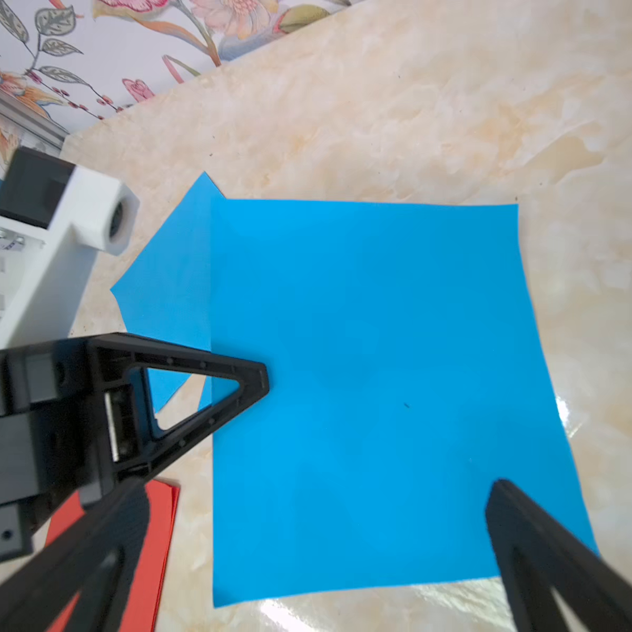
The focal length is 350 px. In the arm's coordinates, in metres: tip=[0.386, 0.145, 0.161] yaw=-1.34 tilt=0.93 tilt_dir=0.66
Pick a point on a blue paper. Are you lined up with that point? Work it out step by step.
Blue paper: pixel (369, 356)
Spot straight below the gripper: (412, 483)
Gap right in the picture ≈ -0.015 m
Gap up in the picture ≈ 0.057 m
Picture right, in the arm's axes = (cos(yaw), sin(yaw)) = (cos(-1.34), sin(-1.34)) = (0.229, -0.973)
Picture up, in the arm's axes = (-sin(yaw), cos(yaw)) = (0.973, 0.229)
Move = gap right × picture right + gap up × picture up = -0.015 × (0.229, -0.973) + 0.057 × (0.973, 0.229) = (0.052, 0.028) m
Target = tip + move = (0.386, 0.145) + (0.052, 0.028) = (0.438, 0.173) m
Length of the move = √(0.052² + 0.028²) = 0.059 m
Lined up (within 0.02 m)? 0.059 ≥ 0.02, so no
